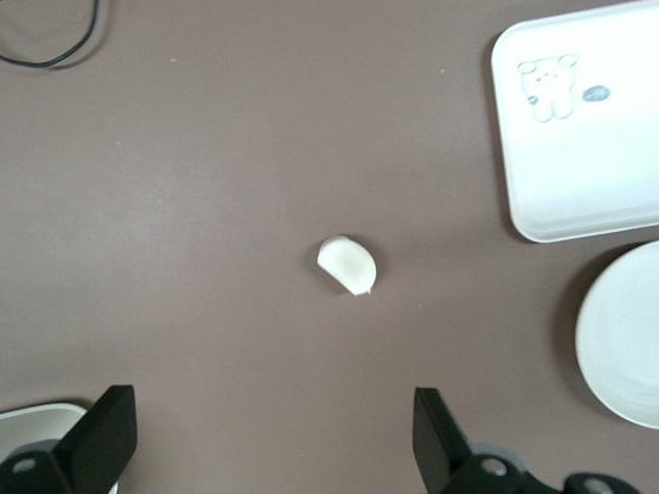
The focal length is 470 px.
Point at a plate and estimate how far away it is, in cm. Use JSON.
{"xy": [635, 314], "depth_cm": 49.5}
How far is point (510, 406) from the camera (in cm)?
51.2
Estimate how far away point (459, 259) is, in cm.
49.9
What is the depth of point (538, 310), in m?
0.501
